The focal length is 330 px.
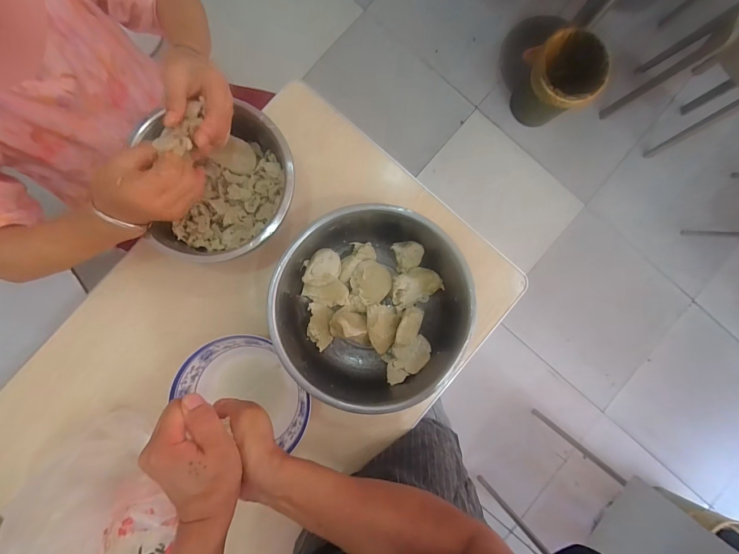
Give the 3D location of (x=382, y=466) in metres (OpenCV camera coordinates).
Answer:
(0.019, 0.278, 0.481)

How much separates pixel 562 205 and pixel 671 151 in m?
0.445

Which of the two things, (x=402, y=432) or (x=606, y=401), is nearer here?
(x=402, y=432)

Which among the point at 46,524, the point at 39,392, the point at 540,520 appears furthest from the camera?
the point at 540,520

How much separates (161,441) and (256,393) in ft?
0.751

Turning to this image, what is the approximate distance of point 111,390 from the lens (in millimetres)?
535

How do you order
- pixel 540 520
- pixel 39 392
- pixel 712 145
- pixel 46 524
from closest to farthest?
pixel 46 524
pixel 39 392
pixel 712 145
pixel 540 520

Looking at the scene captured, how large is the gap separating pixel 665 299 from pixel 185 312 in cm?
158.9

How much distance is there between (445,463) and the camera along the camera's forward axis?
0.501 metres

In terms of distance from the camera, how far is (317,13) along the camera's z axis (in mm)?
1300

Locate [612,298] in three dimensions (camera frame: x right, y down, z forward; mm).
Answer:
(975, 85, 1313)

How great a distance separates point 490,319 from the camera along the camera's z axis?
0.563 meters

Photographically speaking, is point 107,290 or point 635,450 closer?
point 107,290

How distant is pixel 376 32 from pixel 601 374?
1.679 meters

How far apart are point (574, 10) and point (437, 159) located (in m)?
0.624

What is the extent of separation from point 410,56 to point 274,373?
127.5 cm

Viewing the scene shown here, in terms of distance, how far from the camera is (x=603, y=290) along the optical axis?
1304 millimetres

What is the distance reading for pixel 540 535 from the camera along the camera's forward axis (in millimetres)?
1279

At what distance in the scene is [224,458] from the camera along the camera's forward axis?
0.293m

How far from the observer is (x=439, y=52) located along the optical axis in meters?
1.309

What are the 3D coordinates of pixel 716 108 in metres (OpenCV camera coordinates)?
(1.153, -0.561, 1.087)

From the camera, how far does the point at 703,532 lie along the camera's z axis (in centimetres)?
74.0
